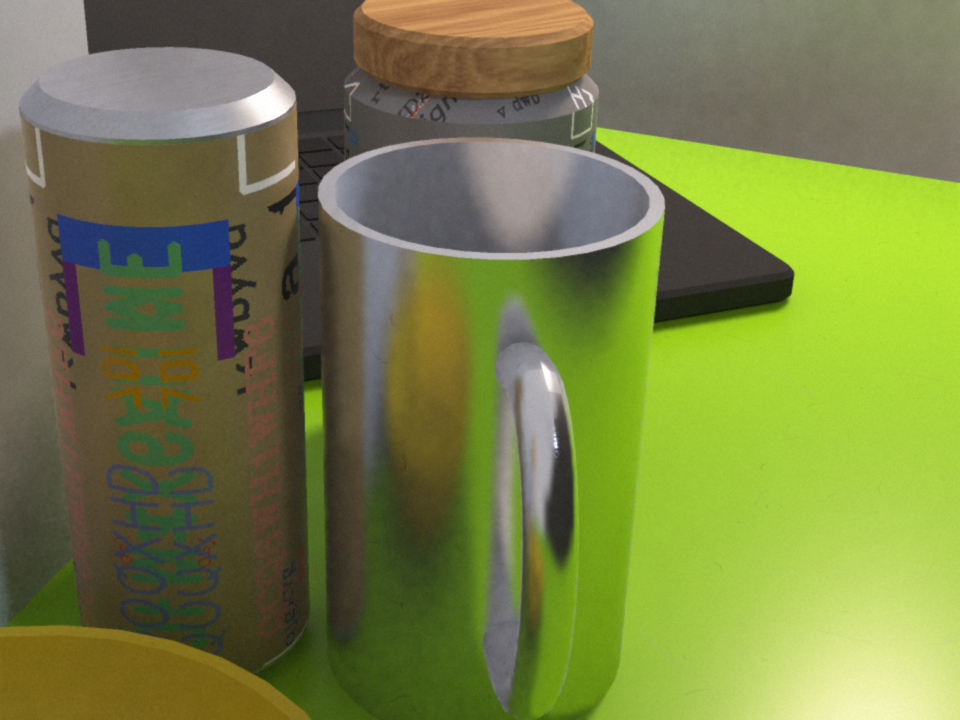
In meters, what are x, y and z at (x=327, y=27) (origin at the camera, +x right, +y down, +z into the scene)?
(-0.069, -0.151, 0.641)

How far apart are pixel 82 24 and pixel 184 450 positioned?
4.29 inches

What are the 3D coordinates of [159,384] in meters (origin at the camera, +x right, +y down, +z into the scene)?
(-0.063, 0.005, 0.276)

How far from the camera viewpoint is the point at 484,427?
0.269 meters

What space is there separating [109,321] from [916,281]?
1.174 feet

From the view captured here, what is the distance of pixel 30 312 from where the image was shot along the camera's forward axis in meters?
0.324

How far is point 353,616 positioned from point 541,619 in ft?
0.232

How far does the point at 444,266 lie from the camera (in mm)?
255

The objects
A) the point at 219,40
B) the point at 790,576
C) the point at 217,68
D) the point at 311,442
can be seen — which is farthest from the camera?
the point at 219,40

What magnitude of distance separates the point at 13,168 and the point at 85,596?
95 millimetres

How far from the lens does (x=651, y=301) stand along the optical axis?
28.1cm

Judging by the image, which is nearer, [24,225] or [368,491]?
[368,491]

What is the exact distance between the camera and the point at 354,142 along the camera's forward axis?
36.4cm

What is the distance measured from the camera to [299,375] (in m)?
0.301

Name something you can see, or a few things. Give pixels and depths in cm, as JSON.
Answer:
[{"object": "can", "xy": [176, 342], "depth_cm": 27.3}]

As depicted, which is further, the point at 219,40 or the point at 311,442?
the point at 219,40

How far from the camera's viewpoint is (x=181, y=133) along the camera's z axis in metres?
0.255

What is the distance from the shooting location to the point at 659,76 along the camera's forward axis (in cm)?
78.5
